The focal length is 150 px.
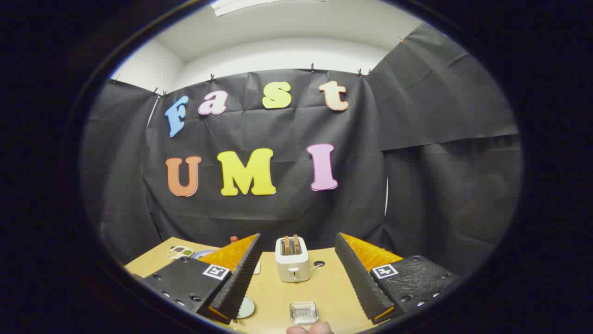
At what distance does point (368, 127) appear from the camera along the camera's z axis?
874mm

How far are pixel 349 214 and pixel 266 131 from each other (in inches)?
30.59

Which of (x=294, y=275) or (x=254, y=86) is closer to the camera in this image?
(x=294, y=275)

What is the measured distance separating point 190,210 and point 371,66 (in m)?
2.021

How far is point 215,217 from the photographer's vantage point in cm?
78.5

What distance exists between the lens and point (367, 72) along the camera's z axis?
3.140 feet

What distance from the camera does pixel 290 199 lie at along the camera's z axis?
84.1 cm

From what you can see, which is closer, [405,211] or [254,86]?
[405,211]

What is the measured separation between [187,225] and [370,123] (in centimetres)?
150.7

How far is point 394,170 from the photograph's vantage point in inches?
30.66

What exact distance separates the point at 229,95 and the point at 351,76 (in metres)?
0.975

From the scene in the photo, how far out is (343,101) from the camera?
3.054 ft

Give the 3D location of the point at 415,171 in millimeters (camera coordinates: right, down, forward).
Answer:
(592, 11, 604)

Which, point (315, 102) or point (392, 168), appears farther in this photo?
point (315, 102)

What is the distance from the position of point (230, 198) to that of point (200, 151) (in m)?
0.414

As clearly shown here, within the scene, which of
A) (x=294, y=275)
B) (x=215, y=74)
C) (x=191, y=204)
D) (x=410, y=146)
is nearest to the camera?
(x=294, y=275)

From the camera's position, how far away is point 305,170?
34.01 inches

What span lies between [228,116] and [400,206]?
125.1 centimetres

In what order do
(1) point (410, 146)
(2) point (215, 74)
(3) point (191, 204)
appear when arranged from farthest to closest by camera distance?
1. (2) point (215, 74)
2. (3) point (191, 204)
3. (1) point (410, 146)

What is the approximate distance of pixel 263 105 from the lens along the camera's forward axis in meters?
0.888

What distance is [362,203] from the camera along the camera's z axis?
2.781 ft

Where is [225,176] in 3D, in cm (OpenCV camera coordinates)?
(-45.3, 4.8, 82.3)

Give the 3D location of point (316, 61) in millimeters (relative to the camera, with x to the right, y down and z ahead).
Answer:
(136, -1068, 945)
